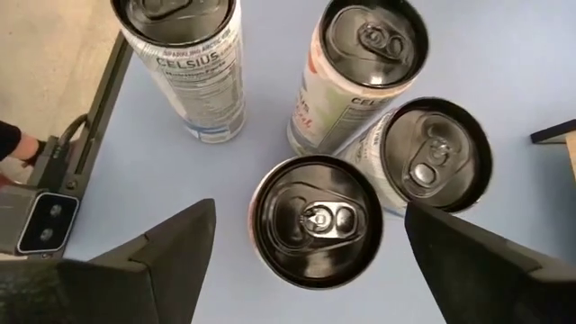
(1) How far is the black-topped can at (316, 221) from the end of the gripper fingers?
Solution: about 0.9 centimeters
